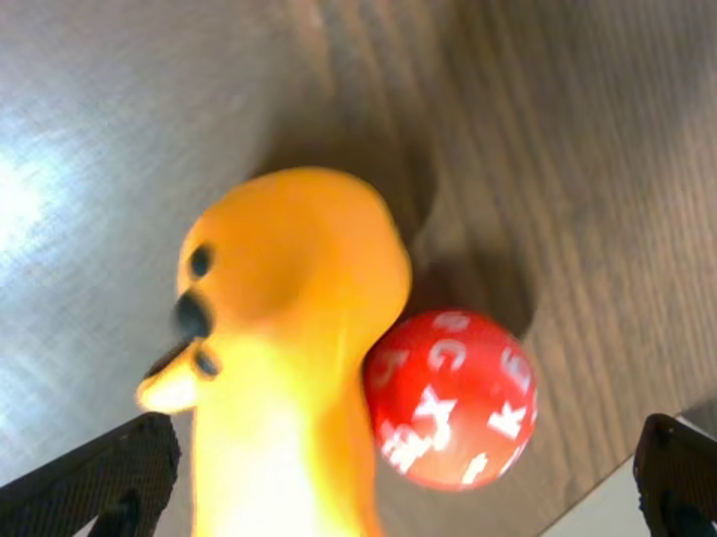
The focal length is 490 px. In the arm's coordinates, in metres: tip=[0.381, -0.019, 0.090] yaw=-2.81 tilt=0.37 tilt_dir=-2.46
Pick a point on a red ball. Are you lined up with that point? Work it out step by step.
Red ball: pixel (448, 375)
Going straight down, the gripper lands at: (340, 343)
Error right in the image ≈ 0.037 m
Error up in the image ≈ -0.021 m
Image right, in the arm's axes = (cos(yaw), sin(yaw)) = (cos(-2.81), sin(-2.81)) = (-0.946, -0.326)
Image up, in the arm's axes = (-sin(yaw), cos(yaw)) = (0.326, -0.946)
Move = error right × image right + error up × image up = 0.037 × (-0.946, -0.326) + (-0.021) × (0.326, -0.946) = (-0.042, 0.008) m
Goal = tip + move = (0.381, -0.019) + (-0.042, 0.008) = (0.339, -0.011) m
Length of the move = √((-0.042)² + 0.008²) = 0.043 m
Lined up (within 0.02 m)? 0.043 ≥ 0.02, so no
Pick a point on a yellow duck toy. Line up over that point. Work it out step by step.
Yellow duck toy: pixel (296, 266)
Going straight down, the gripper lands at: (340, 343)
Error right in the image ≈ -0.010 m
Error up in the image ≈ 0.023 m
Image right, in the arm's axes = (cos(yaw), sin(yaw)) = (cos(-2.81), sin(-2.81)) = (-0.946, -0.326)
Image up, in the arm's axes = (-sin(yaw), cos(yaw)) = (0.326, -0.946)
Move = error right × image right + error up × image up = -0.010 × (-0.946, -0.326) + 0.023 × (0.326, -0.946) = (0.017, -0.018) m
Goal = tip + move = (0.381, -0.019) + (0.017, -0.018) = (0.398, -0.037) m
Length of the move = √(0.017² + (-0.018)²) = 0.025 m
Lined up already (within 0.02 m)? 0.025 ≥ 0.02, so no
